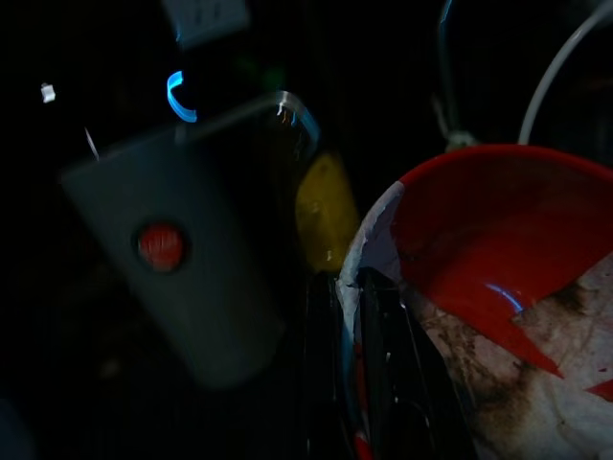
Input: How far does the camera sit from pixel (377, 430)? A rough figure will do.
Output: That's 7 centimeters.
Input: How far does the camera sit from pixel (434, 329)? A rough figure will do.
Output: That's 14 centimeters.
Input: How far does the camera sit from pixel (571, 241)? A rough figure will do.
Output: That's 13 centimeters.
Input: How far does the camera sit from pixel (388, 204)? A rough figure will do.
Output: That's 11 centimeters.
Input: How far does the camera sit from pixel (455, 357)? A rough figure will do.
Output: That's 14 centimeters.
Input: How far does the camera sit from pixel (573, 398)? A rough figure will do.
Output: That's 13 centimeters.
